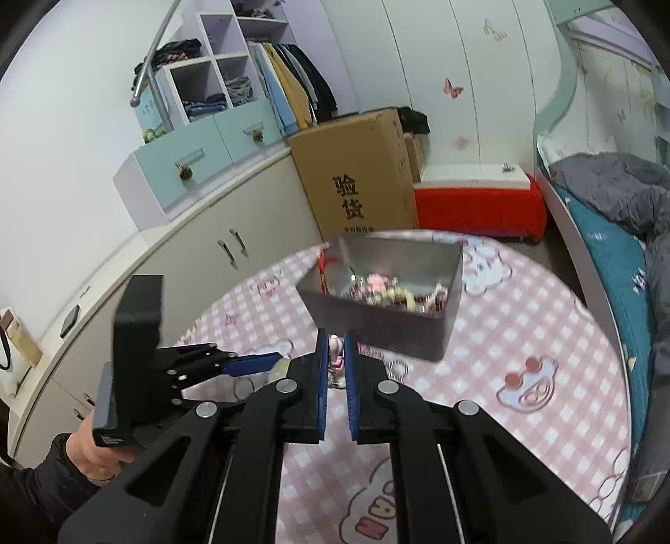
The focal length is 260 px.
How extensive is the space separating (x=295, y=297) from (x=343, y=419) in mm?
185

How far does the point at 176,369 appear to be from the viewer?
175 millimetres

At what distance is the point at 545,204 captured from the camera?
1.04m

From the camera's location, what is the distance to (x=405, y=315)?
190mm

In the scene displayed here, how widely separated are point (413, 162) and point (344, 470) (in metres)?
1.38

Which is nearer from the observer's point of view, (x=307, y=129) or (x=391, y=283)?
(x=391, y=283)

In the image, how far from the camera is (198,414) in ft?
0.20

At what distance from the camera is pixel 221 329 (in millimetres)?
339

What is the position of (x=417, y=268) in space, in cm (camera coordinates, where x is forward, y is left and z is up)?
(27.4, -9.1, 0.4)

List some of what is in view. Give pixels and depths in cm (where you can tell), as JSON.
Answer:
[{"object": "metal tin", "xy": [443, 330], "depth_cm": 18.6}, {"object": "pink charm", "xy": [335, 349]}]

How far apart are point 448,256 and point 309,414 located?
0.717 feet

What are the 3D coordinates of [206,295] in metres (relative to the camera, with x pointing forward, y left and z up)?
(0.799, 0.430, -0.076)

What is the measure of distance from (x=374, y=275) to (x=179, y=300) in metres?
0.67

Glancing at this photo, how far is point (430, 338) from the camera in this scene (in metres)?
0.19

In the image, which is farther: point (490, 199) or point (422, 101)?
point (422, 101)

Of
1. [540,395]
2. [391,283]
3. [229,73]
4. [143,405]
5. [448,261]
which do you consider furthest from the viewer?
[229,73]

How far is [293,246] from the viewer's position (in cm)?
118.5

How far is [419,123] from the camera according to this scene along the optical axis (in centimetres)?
118.6
